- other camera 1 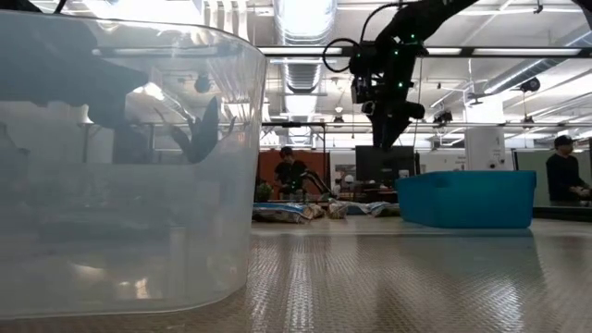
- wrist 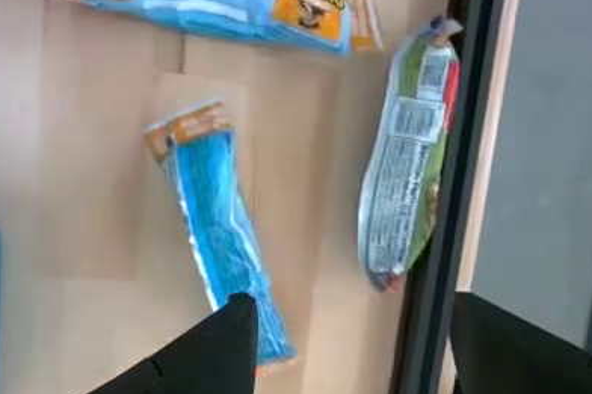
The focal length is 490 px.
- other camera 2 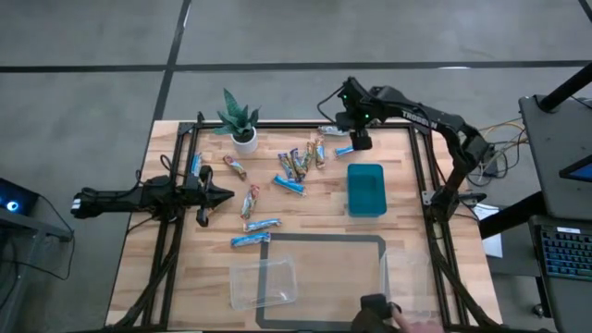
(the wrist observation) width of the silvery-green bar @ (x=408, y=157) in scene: 3.5 cm
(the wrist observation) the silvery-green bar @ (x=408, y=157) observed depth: 24.0 cm
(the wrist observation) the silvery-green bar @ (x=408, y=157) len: 13.2 cm
